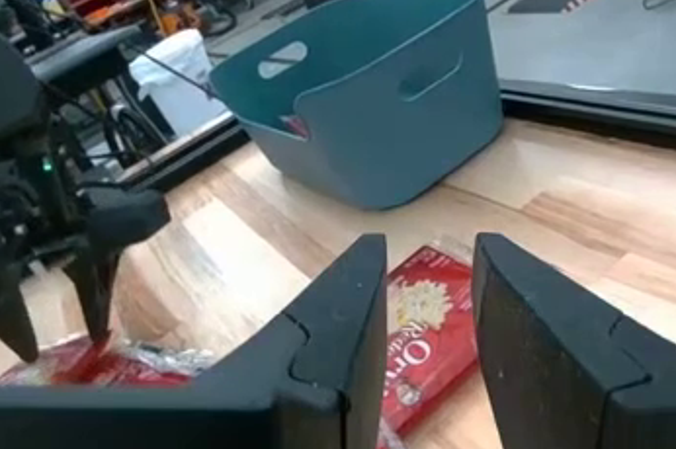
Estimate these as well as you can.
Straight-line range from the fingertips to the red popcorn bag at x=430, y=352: 8.8 inches.
